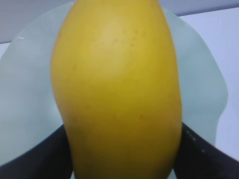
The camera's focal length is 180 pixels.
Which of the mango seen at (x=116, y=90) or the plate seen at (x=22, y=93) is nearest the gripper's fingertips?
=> The mango
